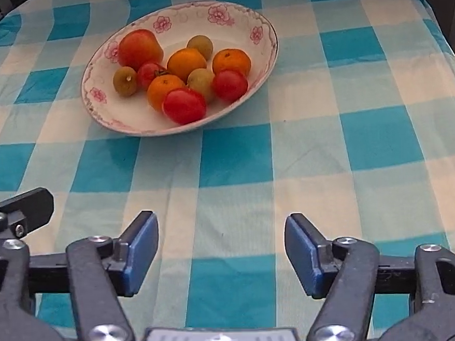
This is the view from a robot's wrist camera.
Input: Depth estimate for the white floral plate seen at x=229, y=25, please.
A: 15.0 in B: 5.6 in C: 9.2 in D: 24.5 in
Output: A
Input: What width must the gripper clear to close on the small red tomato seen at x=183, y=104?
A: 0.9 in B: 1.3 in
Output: B
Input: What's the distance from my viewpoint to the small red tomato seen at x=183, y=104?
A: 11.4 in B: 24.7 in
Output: A
